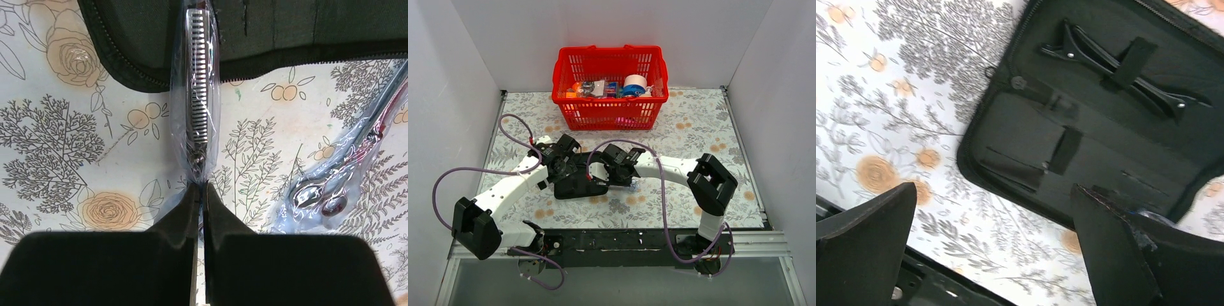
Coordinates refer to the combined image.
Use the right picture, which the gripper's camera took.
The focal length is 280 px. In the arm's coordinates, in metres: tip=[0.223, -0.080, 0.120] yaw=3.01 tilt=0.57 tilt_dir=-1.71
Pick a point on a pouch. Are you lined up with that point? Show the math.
Pouch: at (1022, 134)
Going straight down, the gripper lands at: (993, 142)
Gap right in the image: about 0.025 m
Gap up in the image: about 0.007 m
Image right, in the arm's axes = (cos(yaw), sin(yaw)) = (cos(3.01), sin(3.01)) = (-0.991, 0.131)
Image up, in the arm's axes = (-sin(yaw), cos(yaw)) = (-0.131, -0.991)
Move = gap right * image right + gap up * image up = 0.025 * (-0.991, 0.131) + 0.007 * (-0.131, -0.991) = (-0.026, -0.004) m
New position = tip + move = (0.223, -0.080) + (-0.026, -0.004) = (0.197, -0.084) m
Length of the move = sqrt((-0.026)^2 + (-0.004)^2) = 0.026 m
Lined up (within 0.02 m)? 0.026 >= 0.02, so no
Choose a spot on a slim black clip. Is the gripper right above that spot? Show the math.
Slim black clip: at (1120, 67)
Going straight down, the gripper lands at: (993, 142)
Gap right in the image: about 0.101 m
Gap up in the image: about 0.065 m
Image right, in the arm's axes = (cos(yaw), sin(yaw)) = (cos(3.01), sin(3.01)) = (-0.991, 0.131)
Image up, in the arm's axes = (-sin(yaw), cos(yaw)) = (-0.131, -0.991)
Move = gap right * image right + gap up * image up = 0.101 * (-0.991, 0.131) + 0.065 * (-0.131, -0.991) = (-0.109, -0.051) m
New position = tip + move = (0.223, -0.080) + (-0.109, -0.051) = (0.114, -0.131) m
Length of the move = sqrt((-0.109)^2 + (-0.051)^2) = 0.120 m
Lined up (within 0.02 m)? 0.120 >= 0.02, so no
